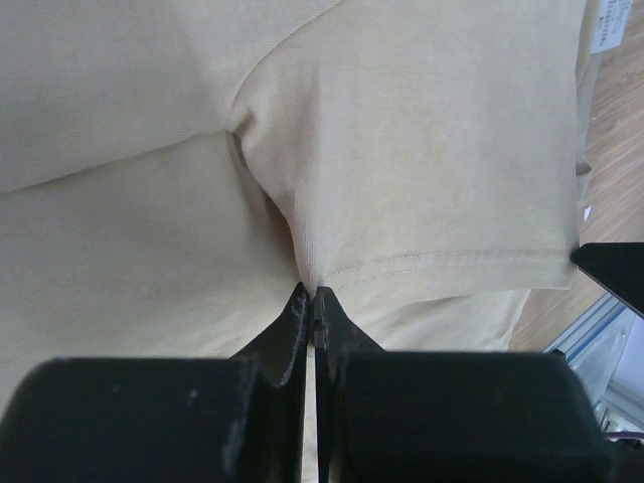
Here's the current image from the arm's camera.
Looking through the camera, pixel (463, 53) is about 0.165 m away.
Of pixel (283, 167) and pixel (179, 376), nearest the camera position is pixel (179, 376).
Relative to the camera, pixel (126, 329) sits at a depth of 0.136 m.
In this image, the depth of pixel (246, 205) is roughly 0.143 m.
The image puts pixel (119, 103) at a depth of 0.107 m.
